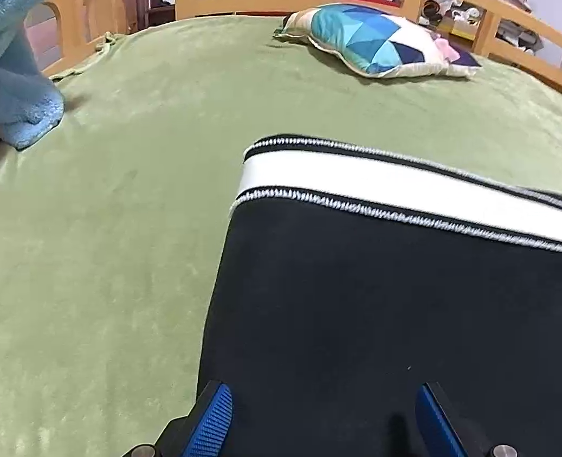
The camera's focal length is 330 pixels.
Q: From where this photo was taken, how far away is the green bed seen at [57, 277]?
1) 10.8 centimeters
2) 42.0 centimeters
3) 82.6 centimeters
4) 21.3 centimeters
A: 4
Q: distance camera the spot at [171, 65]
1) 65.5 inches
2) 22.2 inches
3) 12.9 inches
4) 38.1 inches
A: 2
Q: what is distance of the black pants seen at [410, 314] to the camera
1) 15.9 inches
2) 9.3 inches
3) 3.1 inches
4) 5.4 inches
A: 4
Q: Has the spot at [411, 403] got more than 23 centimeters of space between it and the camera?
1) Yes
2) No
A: 2
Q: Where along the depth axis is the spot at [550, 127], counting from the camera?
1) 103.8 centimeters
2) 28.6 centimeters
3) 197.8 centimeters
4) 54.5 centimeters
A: 4
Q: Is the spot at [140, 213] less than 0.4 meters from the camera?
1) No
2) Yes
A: 2
